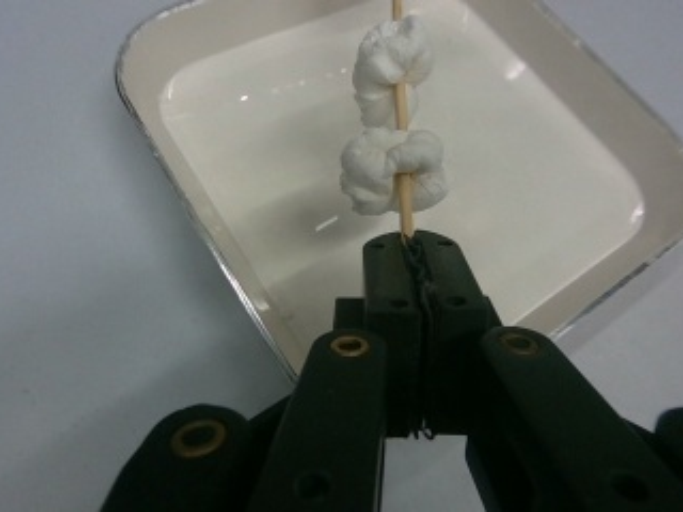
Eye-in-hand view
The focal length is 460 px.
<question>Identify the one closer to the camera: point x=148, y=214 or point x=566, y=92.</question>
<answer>point x=148, y=214</answer>
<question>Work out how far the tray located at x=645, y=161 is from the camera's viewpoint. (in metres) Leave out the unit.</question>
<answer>0.158</answer>
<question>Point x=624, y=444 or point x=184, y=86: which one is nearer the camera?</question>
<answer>point x=624, y=444</answer>
